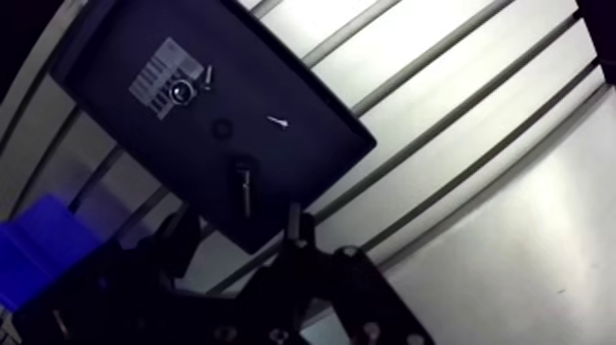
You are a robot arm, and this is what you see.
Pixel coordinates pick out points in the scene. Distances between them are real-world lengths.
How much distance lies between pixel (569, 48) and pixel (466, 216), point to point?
Around 18.2 cm.

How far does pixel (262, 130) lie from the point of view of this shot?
Around 24.6 cm.

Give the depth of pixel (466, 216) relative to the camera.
Around 28.0 cm.

